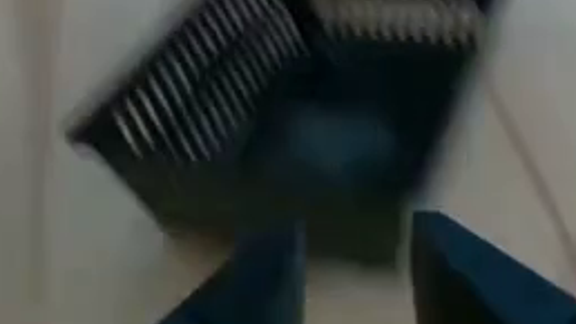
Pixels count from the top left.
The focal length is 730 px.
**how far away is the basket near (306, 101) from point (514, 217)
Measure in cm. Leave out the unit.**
9.6

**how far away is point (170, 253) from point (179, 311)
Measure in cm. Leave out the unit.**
18.6

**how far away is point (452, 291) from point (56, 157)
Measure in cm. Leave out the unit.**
22.7

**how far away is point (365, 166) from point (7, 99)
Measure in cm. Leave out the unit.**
14.9

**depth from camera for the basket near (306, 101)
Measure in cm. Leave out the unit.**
30.6

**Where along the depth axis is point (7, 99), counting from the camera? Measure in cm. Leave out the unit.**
30.2

